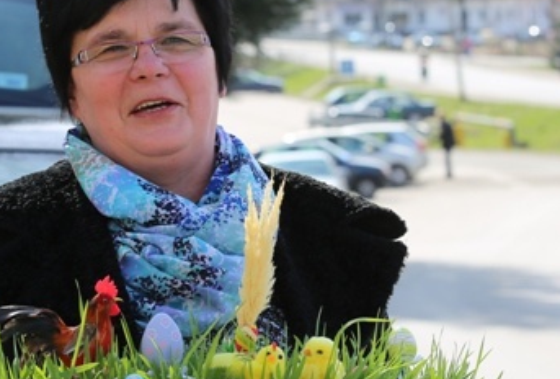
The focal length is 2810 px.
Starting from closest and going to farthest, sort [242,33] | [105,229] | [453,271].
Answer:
[105,229]
[242,33]
[453,271]

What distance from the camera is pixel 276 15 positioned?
26906 mm

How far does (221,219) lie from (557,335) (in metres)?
20.4

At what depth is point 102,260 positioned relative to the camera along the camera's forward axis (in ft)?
12.8

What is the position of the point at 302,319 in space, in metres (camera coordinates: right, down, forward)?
(0.03, 0.19, 4.02)

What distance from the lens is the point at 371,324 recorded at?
4.12 metres

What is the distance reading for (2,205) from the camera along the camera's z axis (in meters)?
3.97

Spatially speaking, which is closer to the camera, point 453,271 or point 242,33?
point 242,33

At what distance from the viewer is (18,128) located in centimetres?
716

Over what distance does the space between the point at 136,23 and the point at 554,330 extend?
21031 millimetres

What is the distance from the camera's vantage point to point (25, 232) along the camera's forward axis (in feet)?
12.8

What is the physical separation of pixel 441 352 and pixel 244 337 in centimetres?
31

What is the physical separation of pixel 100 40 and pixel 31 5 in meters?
5.04

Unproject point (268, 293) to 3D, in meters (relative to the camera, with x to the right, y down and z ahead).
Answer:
(-0.01, 0.13, 3.47)

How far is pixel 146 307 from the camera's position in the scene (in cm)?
389

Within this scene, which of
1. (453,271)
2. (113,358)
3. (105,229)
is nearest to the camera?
(113,358)

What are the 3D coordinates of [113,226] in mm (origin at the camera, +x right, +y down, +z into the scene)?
(-235, 52, 3961)

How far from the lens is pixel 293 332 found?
4020 millimetres

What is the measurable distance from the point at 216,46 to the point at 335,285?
403mm

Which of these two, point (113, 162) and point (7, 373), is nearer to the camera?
point (7, 373)

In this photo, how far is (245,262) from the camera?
3.43 meters

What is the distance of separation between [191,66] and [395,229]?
0.46m

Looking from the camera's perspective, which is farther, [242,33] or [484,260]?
[484,260]
